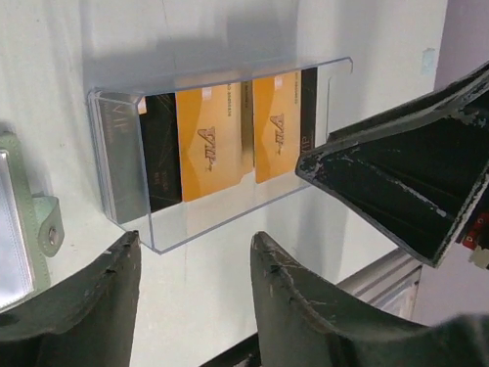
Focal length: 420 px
Does the hand's line of travel pass the orange-gold credit card near 206,105 at a distance of 3 centimeters or less?
a. Yes b. No
Answer: b.
How far is the orange-gold credit card near 206,105 from me, looking through this camera?
a. 20.4 centimeters b. 29.2 centimeters
Answer: b.
